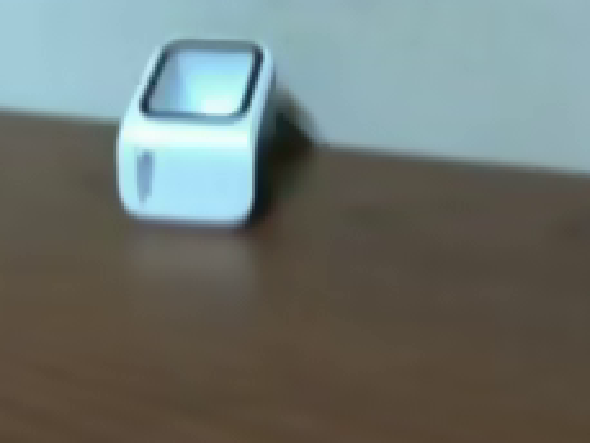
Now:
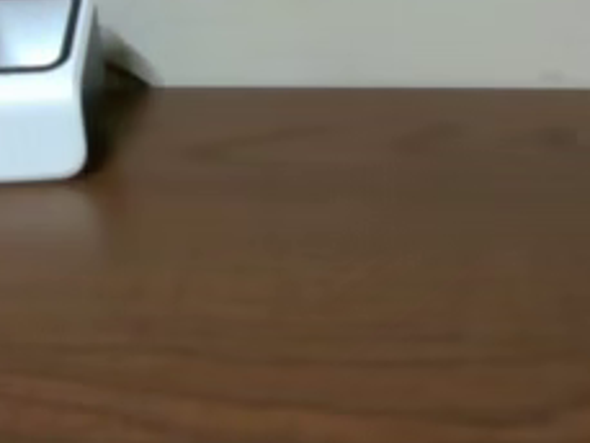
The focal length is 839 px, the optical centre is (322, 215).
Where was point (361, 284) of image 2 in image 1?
[512, 368]
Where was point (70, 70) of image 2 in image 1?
[248, 125]
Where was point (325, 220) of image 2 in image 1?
[478, 297]
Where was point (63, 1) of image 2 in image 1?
[246, 56]
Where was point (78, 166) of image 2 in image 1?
[244, 215]
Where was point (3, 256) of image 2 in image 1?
[166, 293]
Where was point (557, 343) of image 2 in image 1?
out of view
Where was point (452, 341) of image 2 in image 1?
out of view
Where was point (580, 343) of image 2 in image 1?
out of view
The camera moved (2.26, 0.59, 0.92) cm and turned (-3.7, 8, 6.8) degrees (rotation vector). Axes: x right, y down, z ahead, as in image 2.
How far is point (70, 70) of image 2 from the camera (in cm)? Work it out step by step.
Match in image 1: (248, 125)
Lens distortion: small
Without the rotation = (248, 125) rotated by (3.7, -8, -6.8) degrees = (113, 84)
Parallax in x = 113 − 70 = 43 px
Pixels from centre = 113 − 322 = -209 px
Depth = (focal length × move right − pixels from centre × move ahead) / parallax = (839 × 2.26 − (-209) × 0.92) / 43 = (1896.14 − (-192.28)) / 43 = 2088.42 / 43 = 48.6 cm
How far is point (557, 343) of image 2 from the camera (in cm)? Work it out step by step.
Match in image 1: out of view, so can't triangulate
Depth ≈ 37.1 cm
